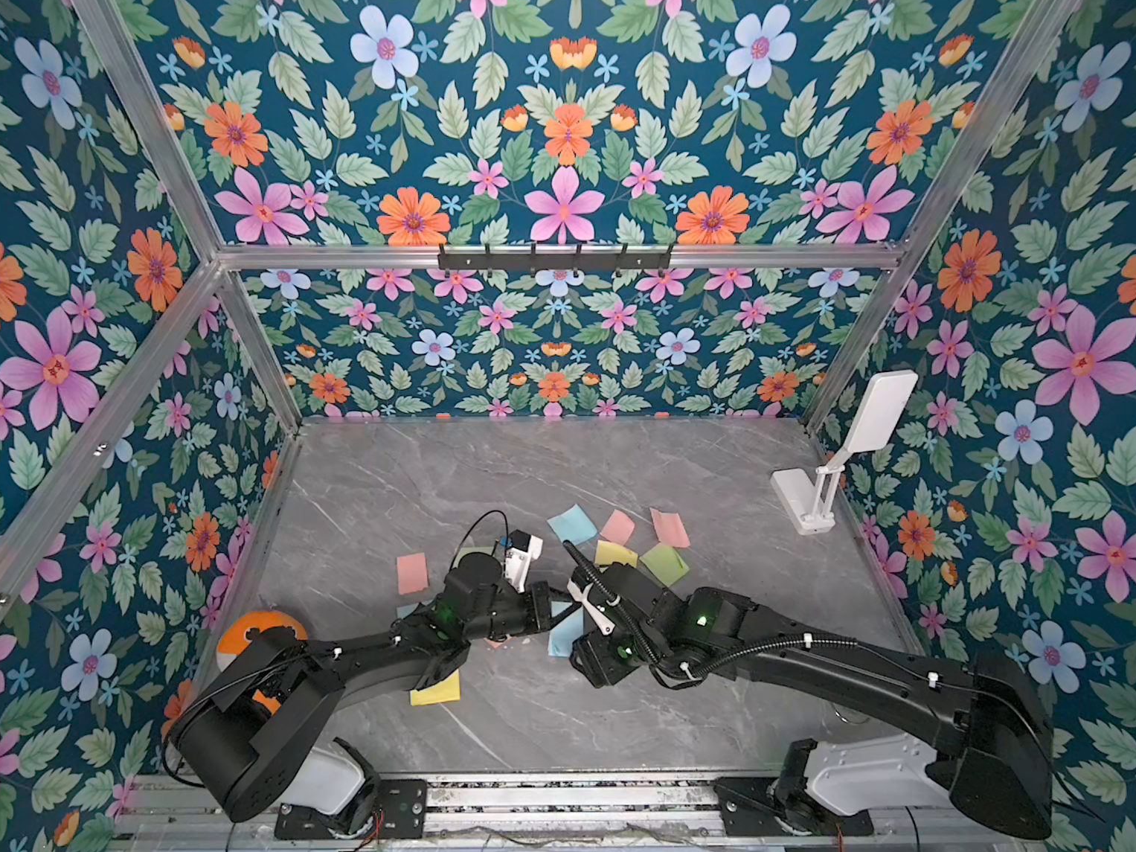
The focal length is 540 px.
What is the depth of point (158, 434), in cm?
84.2
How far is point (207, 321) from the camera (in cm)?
96.2
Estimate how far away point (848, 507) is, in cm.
113.8
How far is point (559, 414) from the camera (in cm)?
125.6
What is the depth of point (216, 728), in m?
0.446
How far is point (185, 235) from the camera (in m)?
0.897
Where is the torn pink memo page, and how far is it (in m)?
(617, 528), 1.048 m
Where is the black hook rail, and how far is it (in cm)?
(488, 262), 93.5 cm
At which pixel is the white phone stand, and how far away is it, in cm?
(807, 500), 102.0 cm
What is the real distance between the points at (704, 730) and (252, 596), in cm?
80.2
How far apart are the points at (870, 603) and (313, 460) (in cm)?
111.5
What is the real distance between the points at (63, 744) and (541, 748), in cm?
61.2
